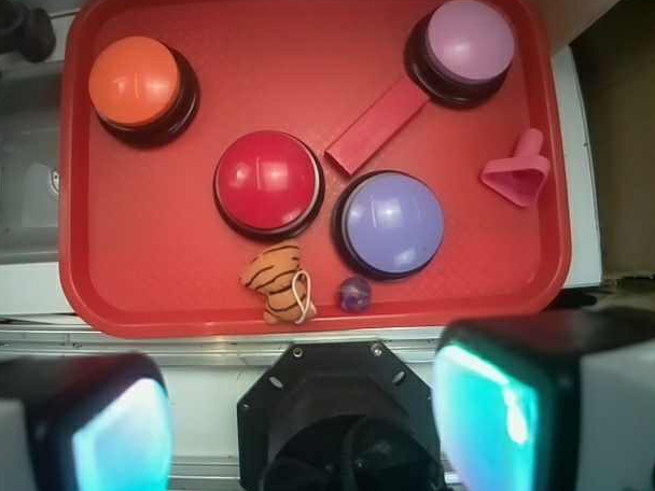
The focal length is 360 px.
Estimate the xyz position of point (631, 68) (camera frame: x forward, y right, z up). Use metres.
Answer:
(0.276, 0.255, 0.148)

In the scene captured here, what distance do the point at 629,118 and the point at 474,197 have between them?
14.9 centimetres

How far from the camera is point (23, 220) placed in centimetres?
27.7

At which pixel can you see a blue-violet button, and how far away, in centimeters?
(389,224), 26.9 centimeters

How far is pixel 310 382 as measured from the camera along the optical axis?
258 millimetres

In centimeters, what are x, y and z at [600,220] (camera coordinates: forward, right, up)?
(32.0, 25.0, 2.3)

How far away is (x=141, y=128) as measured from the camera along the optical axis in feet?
0.878

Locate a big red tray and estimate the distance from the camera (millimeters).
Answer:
(194, 297), 282 millimeters

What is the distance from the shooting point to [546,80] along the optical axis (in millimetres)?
294

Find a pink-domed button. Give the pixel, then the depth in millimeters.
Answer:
[470,42], 269 millimeters

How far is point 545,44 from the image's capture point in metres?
0.294

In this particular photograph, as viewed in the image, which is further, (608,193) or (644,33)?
(608,193)

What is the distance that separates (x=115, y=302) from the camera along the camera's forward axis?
0.278 meters

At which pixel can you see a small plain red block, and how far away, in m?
(377, 125), 0.287 m

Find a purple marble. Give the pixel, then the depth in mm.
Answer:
[353, 293], 275 mm

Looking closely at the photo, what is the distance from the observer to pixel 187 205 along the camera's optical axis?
0.935ft

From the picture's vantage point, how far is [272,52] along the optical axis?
0.295 m

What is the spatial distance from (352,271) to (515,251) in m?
0.139

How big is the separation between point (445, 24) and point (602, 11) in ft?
0.377

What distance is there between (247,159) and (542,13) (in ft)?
0.916

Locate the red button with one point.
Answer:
(268, 179)
